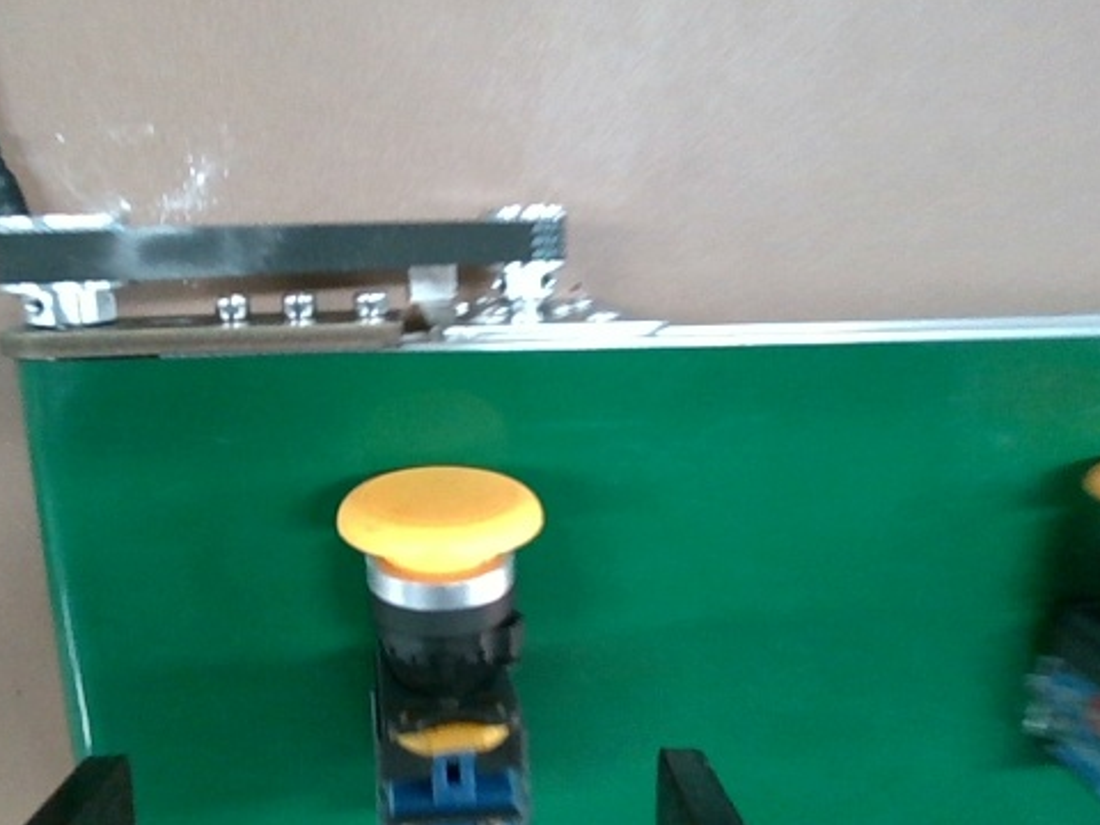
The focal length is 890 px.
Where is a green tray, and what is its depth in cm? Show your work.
Position in the image: (798, 564)
Endpoints: (63, 665), (1035, 640)
Size in pixels = sqrt((1035 - 63)**2 + (665 - 640)**2) = 972 px
True size ~ 22.6 cm
Distance = focal length * true size / size in pixels = 890 * 22.6 / 972 = 20.7 cm
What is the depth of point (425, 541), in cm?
16.6
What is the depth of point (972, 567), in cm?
20.6
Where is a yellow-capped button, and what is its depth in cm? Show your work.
Position in the image: (436, 519)
Endpoints: (338, 523), (541, 523)
Size in pixels = 541 - 338 = 203 px
True size ~ 4.0 cm
Distance = focal length * true size / size in pixels = 890 * 4.0 / 203 = 17.5 cm
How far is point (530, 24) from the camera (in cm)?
23.4
